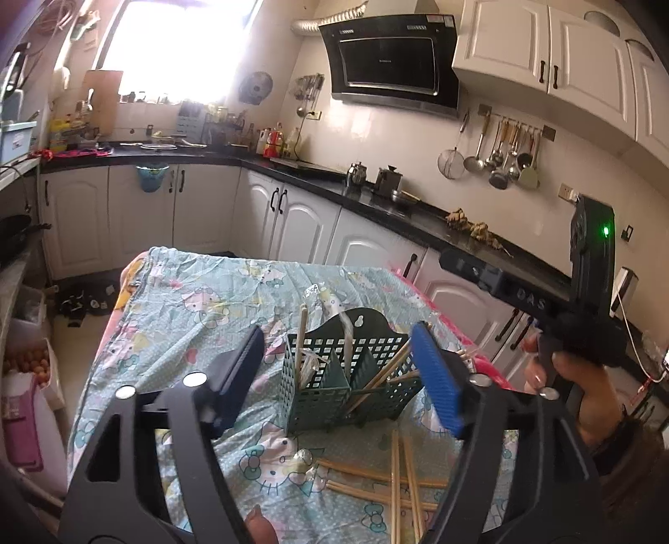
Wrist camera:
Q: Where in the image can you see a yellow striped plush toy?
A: Not in the image.
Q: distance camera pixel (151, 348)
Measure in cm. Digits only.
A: 31.6
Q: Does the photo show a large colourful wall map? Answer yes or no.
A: No.
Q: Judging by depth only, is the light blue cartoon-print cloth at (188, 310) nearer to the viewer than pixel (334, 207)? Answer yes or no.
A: Yes.
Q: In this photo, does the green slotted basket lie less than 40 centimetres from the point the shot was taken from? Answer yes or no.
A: Yes.
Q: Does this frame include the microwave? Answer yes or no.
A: No.
